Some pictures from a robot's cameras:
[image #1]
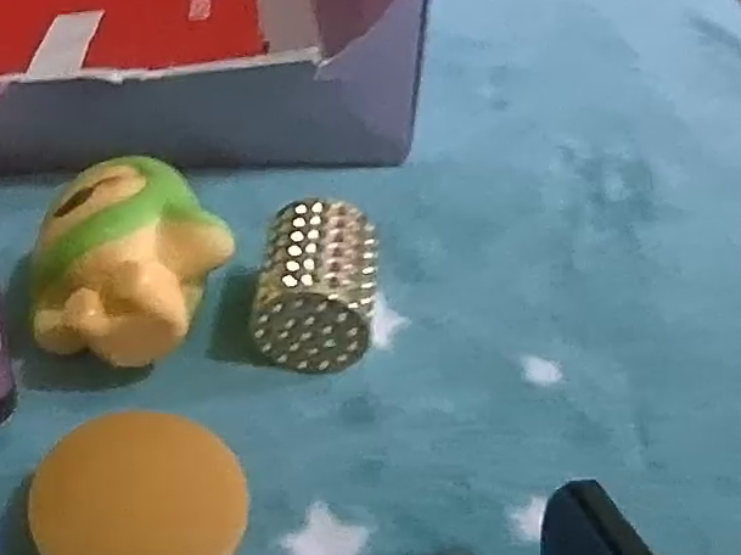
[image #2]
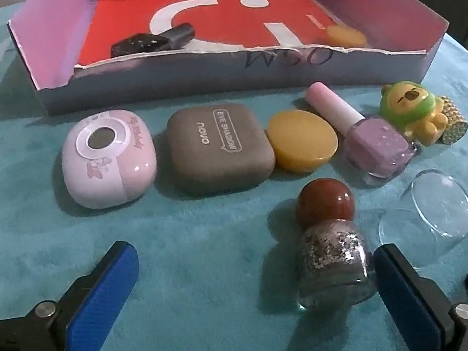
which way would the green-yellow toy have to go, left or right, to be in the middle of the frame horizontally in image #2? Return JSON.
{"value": "left"}
